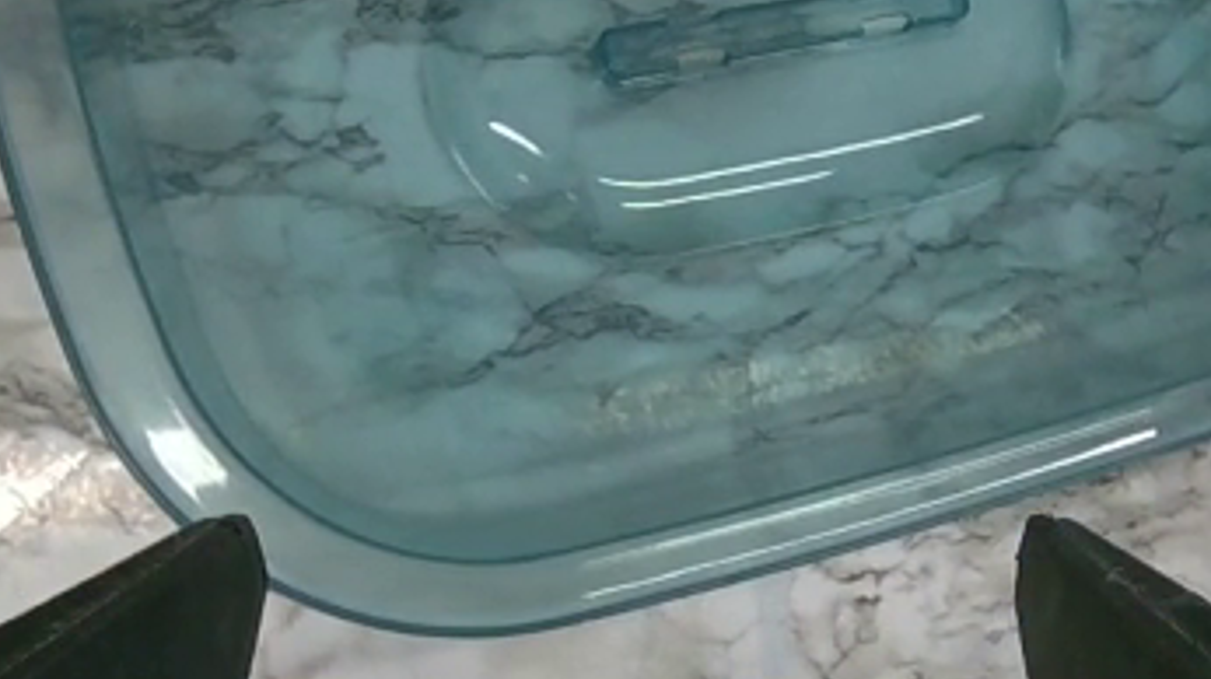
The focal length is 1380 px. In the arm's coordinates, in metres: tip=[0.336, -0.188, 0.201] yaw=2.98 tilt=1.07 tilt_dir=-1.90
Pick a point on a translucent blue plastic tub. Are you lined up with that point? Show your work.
Translucent blue plastic tub: pixel (715, 369)
Spot straight below the gripper: (489, 584)
Error right in the picture ≈ 0.067 m
Error up in the picture ≈ 0.056 m
Picture right, in the arm's axes = (cos(yaw), sin(yaw)) = (cos(2.98), sin(2.98)) = (-0.987, 0.161)
Picture up, in the arm's axes = (-sin(yaw), cos(yaw)) = (-0.161, -0.987)
Move = error right · picture right + error up · picture up = 0.067 · (-0.987, 0.161) + 0.056 · (-0.161, -0.987) = (-0.075, -0.044) m
Goal = tip + move = (0.336, -0.188) + (-0.075, -0.044) = (0.261, -0.232) m
Distance to move = √((-0.075)² + (-0.044)²) = 0.087 m
Lined up (within 0.02 m)? 0.087 ≥ 0.02, so no
